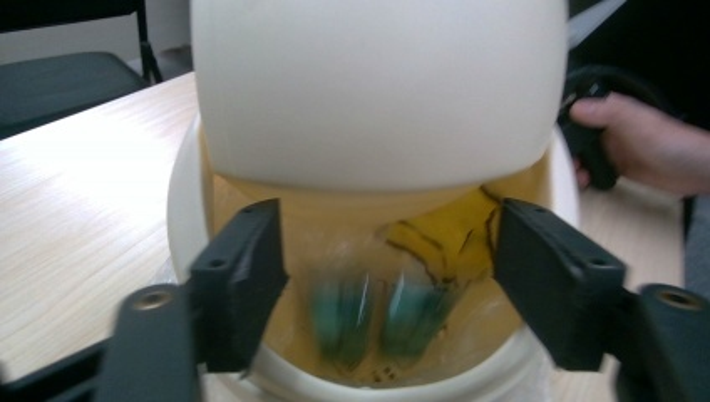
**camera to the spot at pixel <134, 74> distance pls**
Its depth is about 102cm.

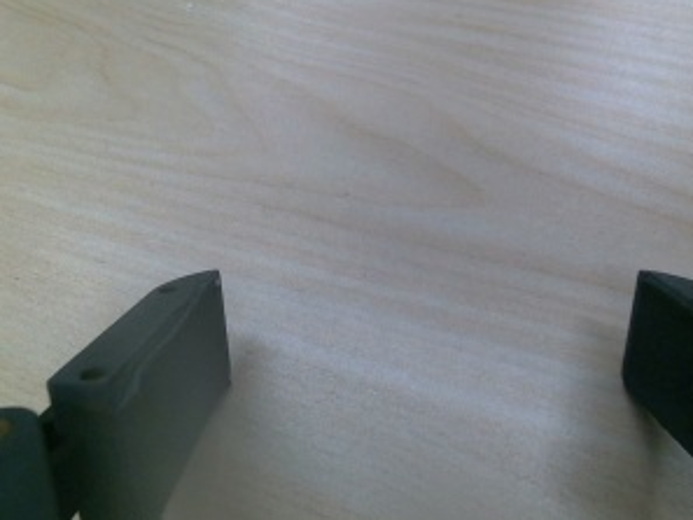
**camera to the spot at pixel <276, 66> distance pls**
Its depth is about 16cm.

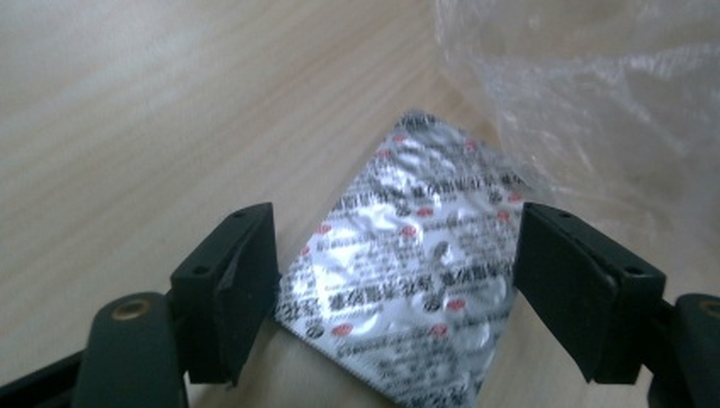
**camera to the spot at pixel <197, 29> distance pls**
Its depth is about 15cm.

